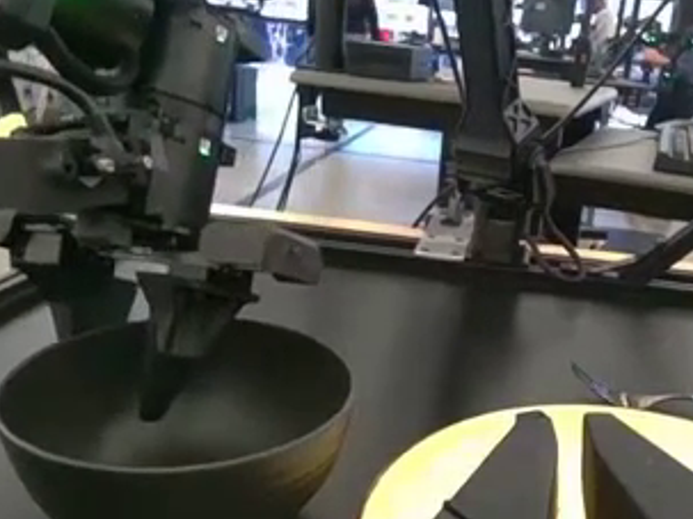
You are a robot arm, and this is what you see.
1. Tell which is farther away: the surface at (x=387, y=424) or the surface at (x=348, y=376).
It's the surface at (x=387, y=424).
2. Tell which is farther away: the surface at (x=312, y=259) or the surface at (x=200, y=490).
It's the surface at (x=312, y=259).
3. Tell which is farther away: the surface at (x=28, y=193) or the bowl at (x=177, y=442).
It's the bowl at (x=177, y=442).
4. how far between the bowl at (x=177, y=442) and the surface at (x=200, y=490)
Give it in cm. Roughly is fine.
Somewhere around 12 cm.
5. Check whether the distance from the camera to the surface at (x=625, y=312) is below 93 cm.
Yes
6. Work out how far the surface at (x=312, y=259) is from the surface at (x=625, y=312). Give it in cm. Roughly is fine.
About 40 cm, straight-line.
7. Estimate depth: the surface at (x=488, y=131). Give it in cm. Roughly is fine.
Depth: 68 cm.
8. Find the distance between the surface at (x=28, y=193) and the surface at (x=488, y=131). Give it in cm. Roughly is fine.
About 43 cm.
